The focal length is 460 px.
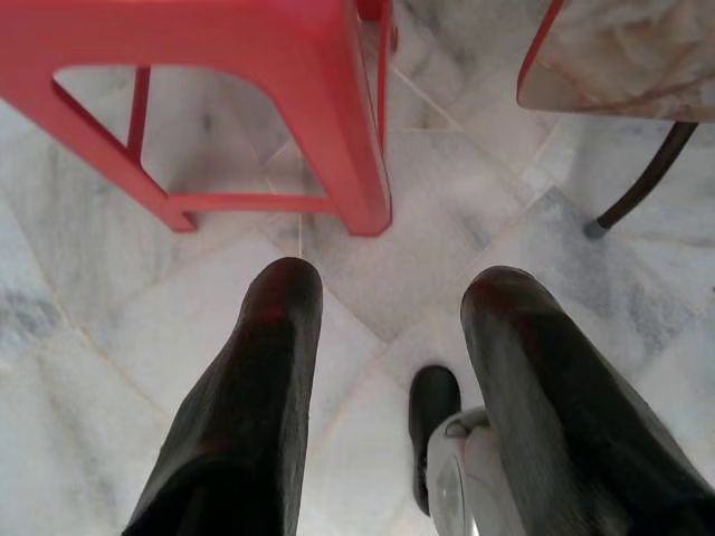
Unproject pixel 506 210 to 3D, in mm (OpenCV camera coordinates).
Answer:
(218, -86, 666)

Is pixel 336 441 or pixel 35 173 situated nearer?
pixel 336 441

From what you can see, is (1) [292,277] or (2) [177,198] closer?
(1) [292,277]

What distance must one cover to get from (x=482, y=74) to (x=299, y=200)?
14.46 inches

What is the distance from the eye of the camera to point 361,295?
2.168 ft

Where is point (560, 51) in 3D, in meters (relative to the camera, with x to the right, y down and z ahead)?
(0.148, -0.160, 0.330)

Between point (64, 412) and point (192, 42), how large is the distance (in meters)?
0.645

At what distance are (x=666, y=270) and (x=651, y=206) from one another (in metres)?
0.097

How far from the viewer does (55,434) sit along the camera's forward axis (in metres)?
0.667

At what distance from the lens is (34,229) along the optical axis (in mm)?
706

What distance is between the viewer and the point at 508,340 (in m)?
0.078

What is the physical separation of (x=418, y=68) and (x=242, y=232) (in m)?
0.372

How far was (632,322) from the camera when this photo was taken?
0.639m

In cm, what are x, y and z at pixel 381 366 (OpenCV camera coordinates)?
(3.2, 14.1, 64.6)

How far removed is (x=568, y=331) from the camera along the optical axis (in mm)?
74

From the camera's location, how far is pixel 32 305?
692mm

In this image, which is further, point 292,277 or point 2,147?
point 2,147

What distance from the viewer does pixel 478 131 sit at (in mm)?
682

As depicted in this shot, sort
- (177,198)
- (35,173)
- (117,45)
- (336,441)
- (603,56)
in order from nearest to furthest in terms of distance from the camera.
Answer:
(117,45) < (603,56) < (177,198) < (336,441) < (35,173)

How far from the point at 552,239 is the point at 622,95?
307mm

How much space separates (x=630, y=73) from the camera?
0.346 metres

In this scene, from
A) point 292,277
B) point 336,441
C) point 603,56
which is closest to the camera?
point 292,277

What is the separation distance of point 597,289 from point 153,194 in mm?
611
